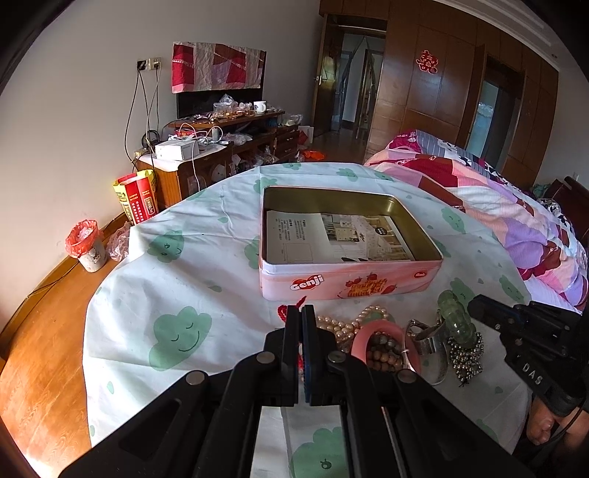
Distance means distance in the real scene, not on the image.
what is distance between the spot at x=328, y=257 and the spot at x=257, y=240 8.8 cm
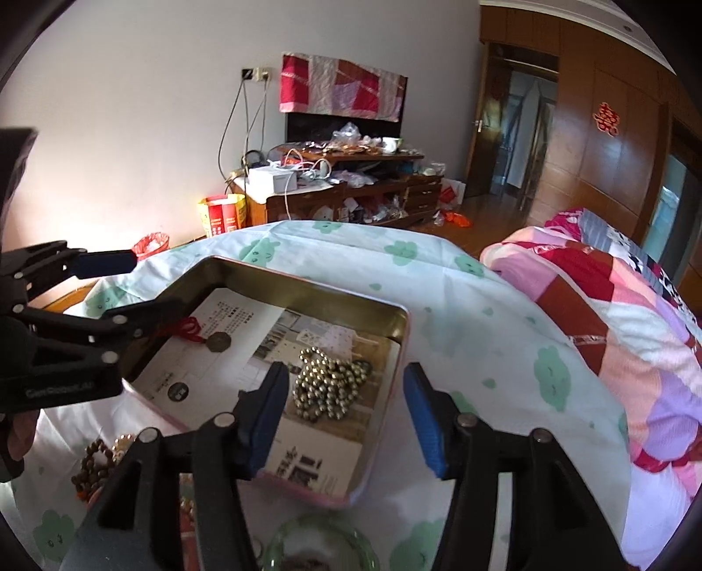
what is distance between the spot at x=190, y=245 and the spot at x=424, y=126 230.0 cm
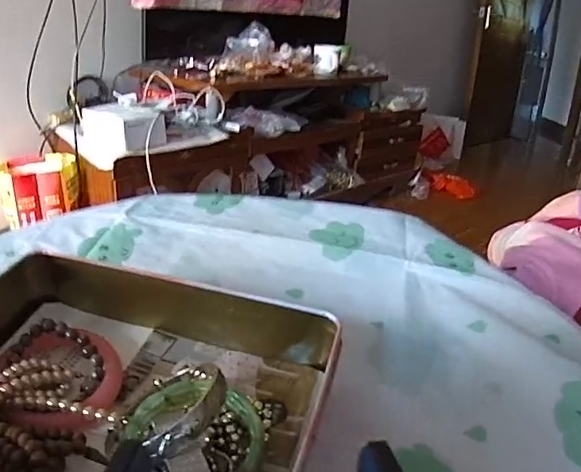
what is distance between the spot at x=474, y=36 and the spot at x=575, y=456 317.8 cm
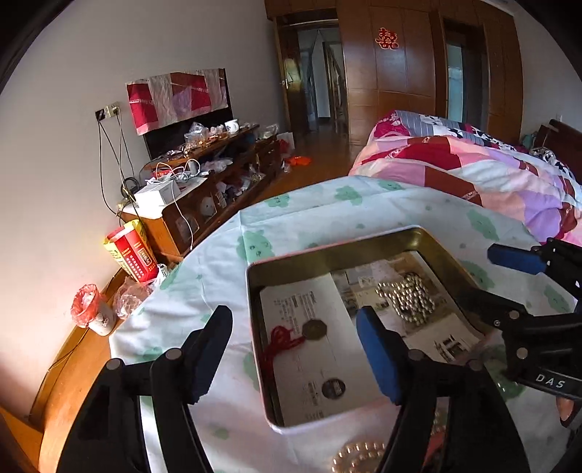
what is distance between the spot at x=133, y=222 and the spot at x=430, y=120 201.4 cm
